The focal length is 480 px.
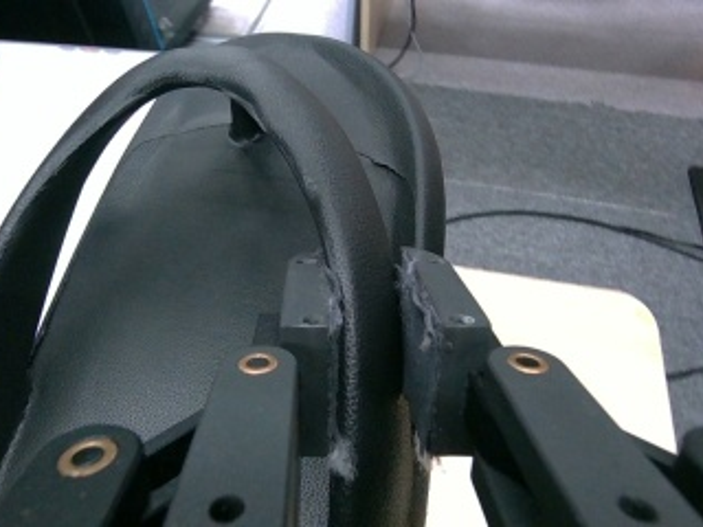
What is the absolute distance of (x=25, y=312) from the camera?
16.1 centimetres

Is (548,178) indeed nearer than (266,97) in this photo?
No

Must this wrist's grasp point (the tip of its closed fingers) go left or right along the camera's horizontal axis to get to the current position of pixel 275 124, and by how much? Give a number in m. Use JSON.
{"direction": "left", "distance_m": 0.019}

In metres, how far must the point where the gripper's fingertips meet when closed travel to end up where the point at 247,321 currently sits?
0.052

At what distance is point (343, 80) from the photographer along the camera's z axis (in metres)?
0.191

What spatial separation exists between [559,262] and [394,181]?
1.146m

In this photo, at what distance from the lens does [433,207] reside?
150 mm

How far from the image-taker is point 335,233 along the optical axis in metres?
0.091

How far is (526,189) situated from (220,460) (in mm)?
1367

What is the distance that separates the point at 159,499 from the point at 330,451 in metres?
0.031

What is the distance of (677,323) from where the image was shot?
43.62 inches

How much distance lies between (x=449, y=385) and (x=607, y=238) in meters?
1.316

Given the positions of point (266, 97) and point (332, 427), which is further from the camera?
point (266, 97)

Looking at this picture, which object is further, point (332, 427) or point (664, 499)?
point (332, 427)

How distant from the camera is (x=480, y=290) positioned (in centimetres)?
36.0

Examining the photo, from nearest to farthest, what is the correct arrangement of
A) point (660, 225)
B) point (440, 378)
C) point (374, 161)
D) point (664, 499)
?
point (664, 499) → point (440, 378) → point (374, 161) → point (660, 225)

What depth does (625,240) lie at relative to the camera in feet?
4.027

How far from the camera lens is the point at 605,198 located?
1.295 m

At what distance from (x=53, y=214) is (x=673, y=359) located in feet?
4.019

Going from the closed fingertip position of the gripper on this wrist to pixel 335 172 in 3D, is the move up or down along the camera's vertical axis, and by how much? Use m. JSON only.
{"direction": "up", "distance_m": 0.025}

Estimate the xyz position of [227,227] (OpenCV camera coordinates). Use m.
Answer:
(-0.046, -0.013, 0.173)

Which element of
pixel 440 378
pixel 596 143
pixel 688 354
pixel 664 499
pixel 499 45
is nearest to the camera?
pixel 664 499

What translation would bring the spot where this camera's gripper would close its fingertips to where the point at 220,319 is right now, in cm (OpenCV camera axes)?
(-4.5, 1.2, 4.0)

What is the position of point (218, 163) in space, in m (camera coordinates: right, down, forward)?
(-0.053, -0.040, 0.188)

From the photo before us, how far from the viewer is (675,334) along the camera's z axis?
109.3cm

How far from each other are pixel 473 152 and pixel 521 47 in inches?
21.90

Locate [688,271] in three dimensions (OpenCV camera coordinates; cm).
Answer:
(80.5, 1.8, 117.9)
